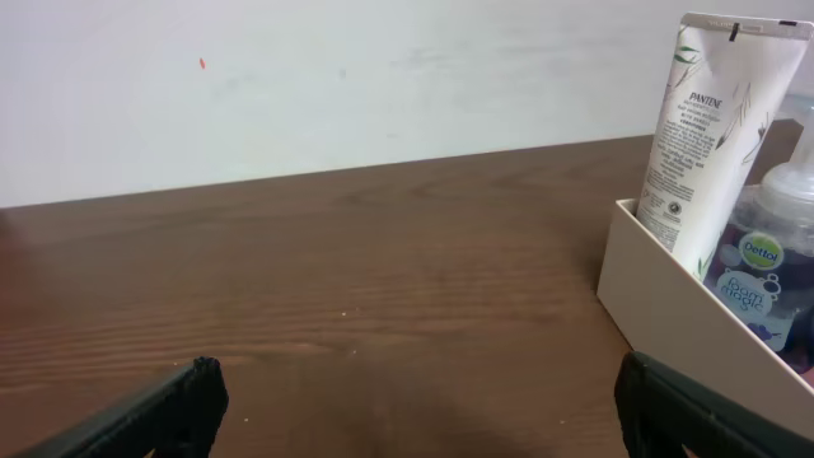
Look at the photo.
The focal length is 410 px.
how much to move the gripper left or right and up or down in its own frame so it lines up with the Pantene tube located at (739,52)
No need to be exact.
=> Move the gripper 16 centimetres to the right and 6 centimetres up.
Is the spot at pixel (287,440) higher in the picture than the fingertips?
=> No.
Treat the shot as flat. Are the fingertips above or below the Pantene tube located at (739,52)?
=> In the shot, the fingertips are below the Pantene tube located at (739,52).
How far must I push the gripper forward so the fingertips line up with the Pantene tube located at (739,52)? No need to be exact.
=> Estimated 15 centimetres.
